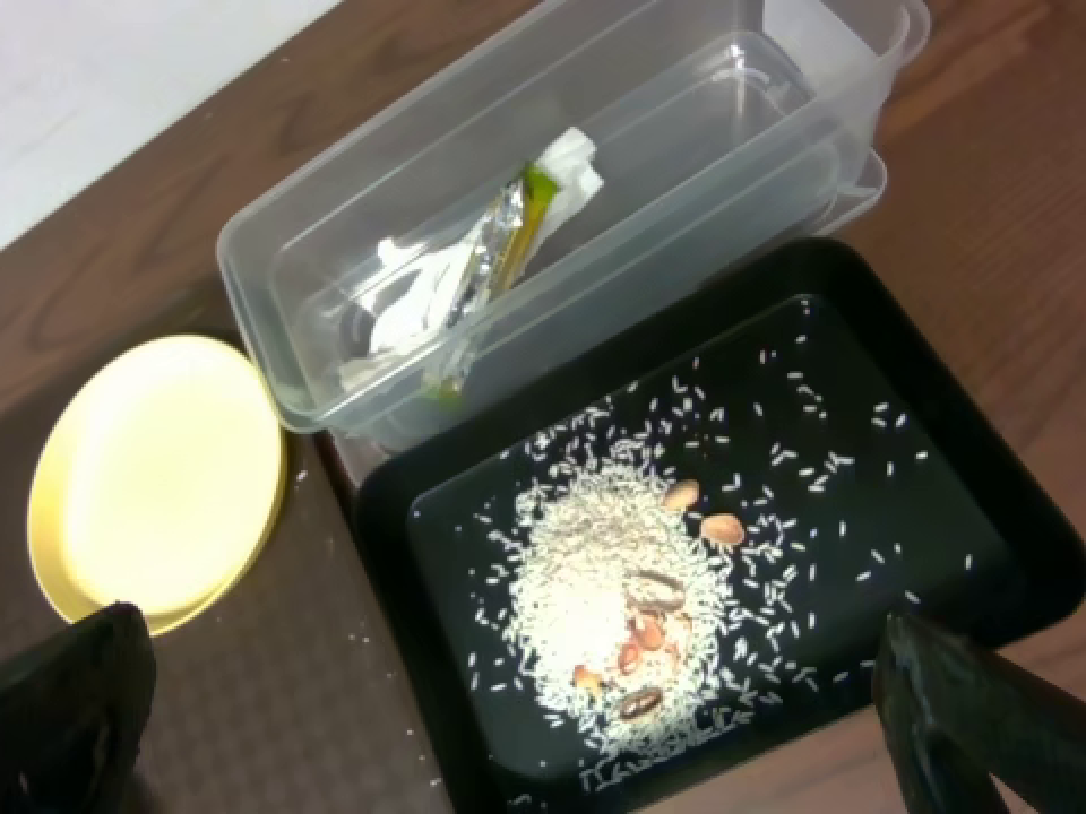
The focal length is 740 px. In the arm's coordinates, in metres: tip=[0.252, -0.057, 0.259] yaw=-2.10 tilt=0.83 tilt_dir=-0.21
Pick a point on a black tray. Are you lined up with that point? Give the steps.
Black tray: pixel (960, 507)
Going straight down, the gripper lands at: (697, 673)
Error right in the image: about 0.116 m
Error up in the image: about 0.067 m
Image right, in the arm's axes = (cos(yaw), sin(yaw)) = (cos(-2.10), sin(-2.10)) = (-0.505, -0.863)
Image up, in the arm's axes = (-sin(yaw), cos(yaw)) = (0.863, -0.505)
Move = error right * image right + error up * image up = 0.116 * (-0.505, -0.863) + 0.067 * (0.863, -0.505) = (-0.001, -0.134) m
Target = tip + move = (0.252, -0.057) + (-0.001, -0.134) = (0.251, -0.191) m
Distance to move = sqrt((-0.001)^2 + (-0.134)^2) = 0.134 m
Lined up (within 0.02 m)? 0.134 >= 0.02, so no
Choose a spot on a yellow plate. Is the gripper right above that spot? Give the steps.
Yellow plate: pixel (161, 462)
Going straight down, the gripper lands at: (697, 673)
Error right in the image: about -0.316 m
Error up in the image: about 0.124 m
Image right, in the arm's axes = (cos(yaw), sin(yaw)) = (cos(-2.10), sin(-2.10)) = (-0.505, -0.863)
Image up, in the arm's axes = (-sin(yaw), cos(yaw)) = (0.863, -0.505)
Move = error right * image right + error up * image up = -0.316 * (-0.505, -0.863) + 0.124 * (0.863, -0.505) = (0.267, 0.210) m
Target = tip + move = (0.252, -0.057) + (0.267, 0.210) = (0.519, 0.153) m
Distance to move = sqrt(0.267^2 + 0.210^2) = 0.340 m
Lined up (within 0.02 m)? 0.340 >= 0.02, so no
